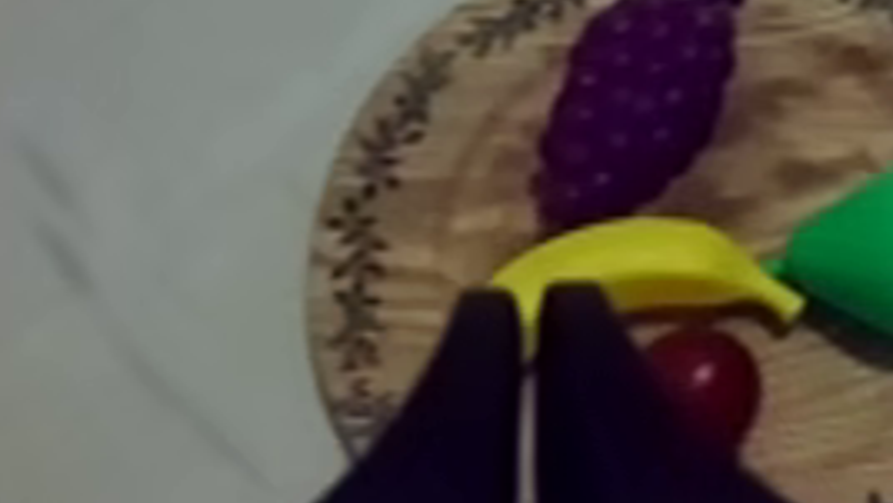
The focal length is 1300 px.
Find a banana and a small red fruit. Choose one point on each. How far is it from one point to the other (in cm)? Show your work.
Banana: pixel (668, 264), depth ≈ 48.7 cm
Small red fruit: pixel (721, 368), depth ≈ 44.3 cm
Gap in the image plane ≈ 3.4 cm
Depth gap = 48.7 − 44.3 = 4.4 cm
Distance = √(gap in the image plane² + depth gap²) = √(3.4² + 4.4²) = 5.6 cm
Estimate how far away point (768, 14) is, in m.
0.585
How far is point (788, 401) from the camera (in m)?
0.478
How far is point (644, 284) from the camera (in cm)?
48.9
